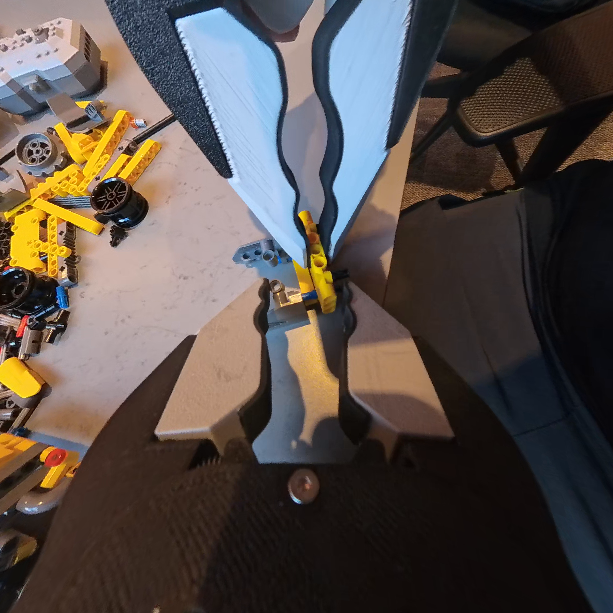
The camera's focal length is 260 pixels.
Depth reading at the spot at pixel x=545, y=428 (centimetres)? 21.3
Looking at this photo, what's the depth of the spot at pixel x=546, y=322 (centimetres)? 22.0
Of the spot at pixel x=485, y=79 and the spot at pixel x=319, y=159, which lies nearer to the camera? spot at pixel x=319, y=159
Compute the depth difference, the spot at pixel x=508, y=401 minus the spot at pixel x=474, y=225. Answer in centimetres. -5.0
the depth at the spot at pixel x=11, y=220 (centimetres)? 21.3
